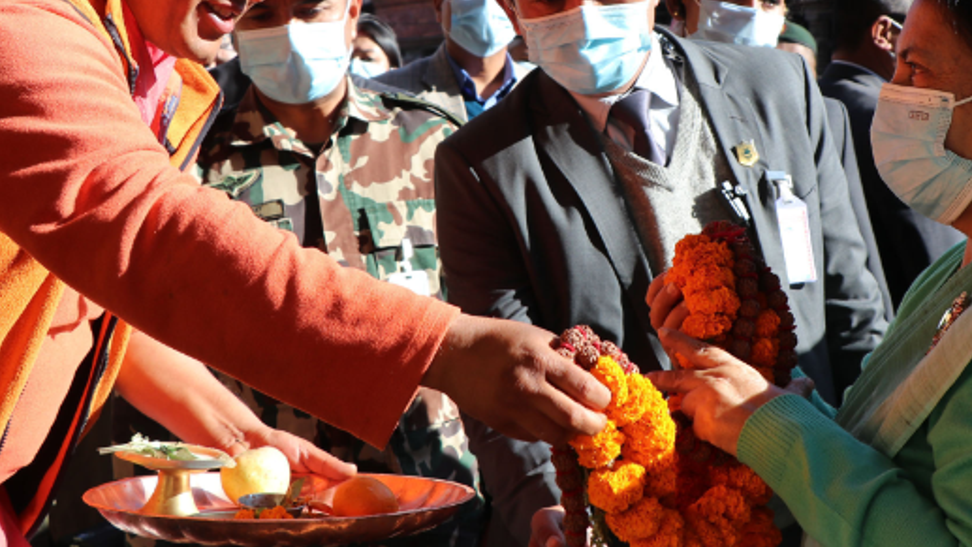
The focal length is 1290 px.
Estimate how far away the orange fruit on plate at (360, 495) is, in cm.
241.2
